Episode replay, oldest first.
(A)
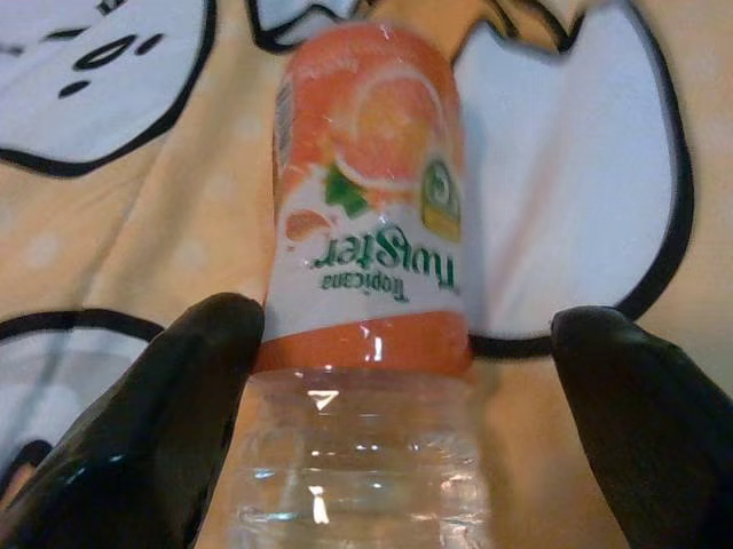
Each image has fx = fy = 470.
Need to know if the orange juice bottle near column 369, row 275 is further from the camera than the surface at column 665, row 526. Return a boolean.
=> True
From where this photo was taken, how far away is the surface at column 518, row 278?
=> 5.1 inches
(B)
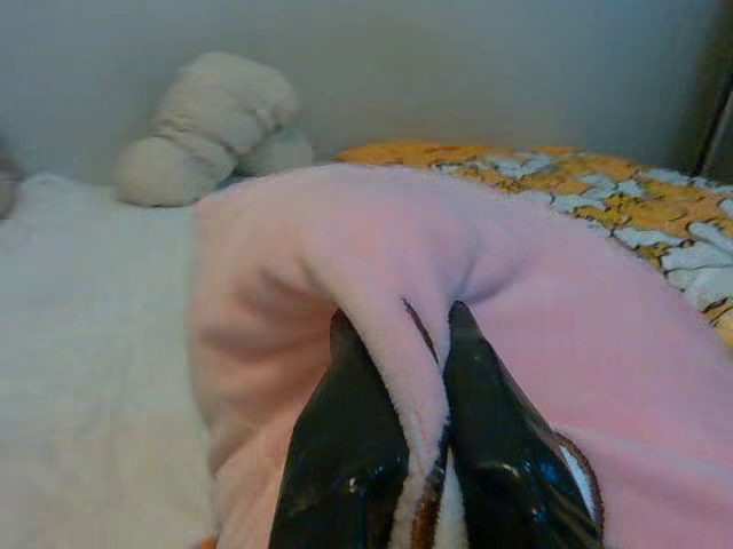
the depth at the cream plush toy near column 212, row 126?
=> 37.1 inches
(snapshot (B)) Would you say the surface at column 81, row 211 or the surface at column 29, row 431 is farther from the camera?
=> The surface at column 81, row 211
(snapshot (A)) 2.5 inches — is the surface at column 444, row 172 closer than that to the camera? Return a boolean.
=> False
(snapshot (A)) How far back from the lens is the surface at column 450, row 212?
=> 4.4 inches
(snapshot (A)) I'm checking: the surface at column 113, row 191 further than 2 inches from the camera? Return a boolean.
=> True
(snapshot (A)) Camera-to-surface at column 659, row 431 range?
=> 2.6 inches
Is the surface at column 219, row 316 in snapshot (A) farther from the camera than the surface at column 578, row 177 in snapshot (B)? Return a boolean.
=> False
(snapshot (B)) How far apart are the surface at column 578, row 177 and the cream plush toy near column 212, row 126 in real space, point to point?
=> 32.4 inches
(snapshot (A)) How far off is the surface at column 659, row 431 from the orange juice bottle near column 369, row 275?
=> 2.2 inches
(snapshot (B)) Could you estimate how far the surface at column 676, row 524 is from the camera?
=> 3.9 inches
